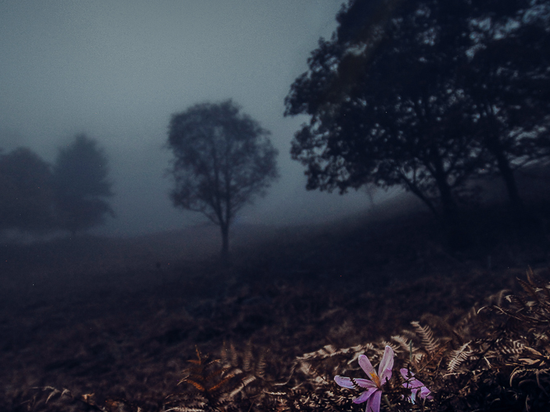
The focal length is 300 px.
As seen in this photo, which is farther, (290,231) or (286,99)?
(290,231)

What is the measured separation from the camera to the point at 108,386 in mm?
2783

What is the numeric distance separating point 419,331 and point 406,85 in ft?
27.7

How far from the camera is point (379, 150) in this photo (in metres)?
8.25

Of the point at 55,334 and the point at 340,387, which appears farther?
the point at 55,334

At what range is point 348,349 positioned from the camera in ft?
3.33

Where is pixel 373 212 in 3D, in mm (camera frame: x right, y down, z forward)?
(6163, 397, 19166)

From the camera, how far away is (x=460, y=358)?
31.2 inches

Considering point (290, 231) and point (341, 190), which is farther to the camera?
point (290, 231)

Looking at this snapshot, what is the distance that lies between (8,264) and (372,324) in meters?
21.1

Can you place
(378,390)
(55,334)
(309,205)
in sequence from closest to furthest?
(378,390) → (55,334) → (309,205)

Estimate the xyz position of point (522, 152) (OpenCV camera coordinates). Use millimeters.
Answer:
(5975, -1307, 7568)

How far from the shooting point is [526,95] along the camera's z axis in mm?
7289

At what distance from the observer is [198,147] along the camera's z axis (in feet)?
48.1

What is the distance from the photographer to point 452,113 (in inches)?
290

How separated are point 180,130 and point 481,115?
1210 cm

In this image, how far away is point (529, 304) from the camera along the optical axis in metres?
0.92

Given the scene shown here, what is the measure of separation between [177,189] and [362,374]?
1456 cm

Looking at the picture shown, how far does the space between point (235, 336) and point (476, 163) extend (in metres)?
7.40

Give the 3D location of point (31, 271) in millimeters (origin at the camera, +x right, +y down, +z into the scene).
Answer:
(-12736, 3430, 15084)

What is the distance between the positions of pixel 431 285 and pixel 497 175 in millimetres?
6103

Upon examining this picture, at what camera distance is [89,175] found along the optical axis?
27973mm

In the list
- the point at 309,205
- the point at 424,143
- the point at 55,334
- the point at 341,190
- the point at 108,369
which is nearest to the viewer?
the point at 108,369
